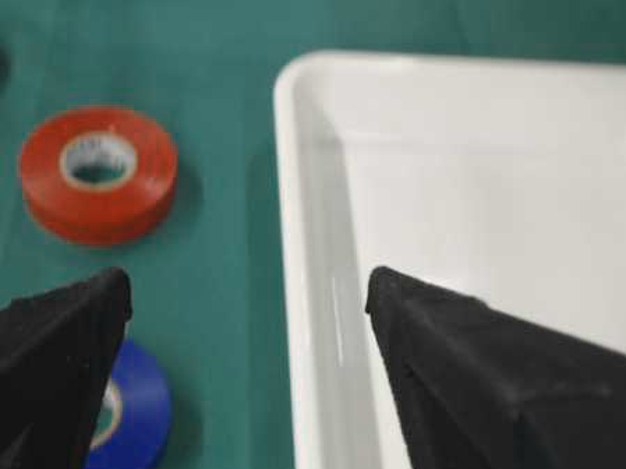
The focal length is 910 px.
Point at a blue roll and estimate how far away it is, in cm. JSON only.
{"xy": [126, 450], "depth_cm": 34.3}
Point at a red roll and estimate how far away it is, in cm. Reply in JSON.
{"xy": [98, 166], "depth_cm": 45.4}
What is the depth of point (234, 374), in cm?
38.9
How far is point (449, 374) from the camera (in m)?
0.113
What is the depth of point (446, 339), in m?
0.113
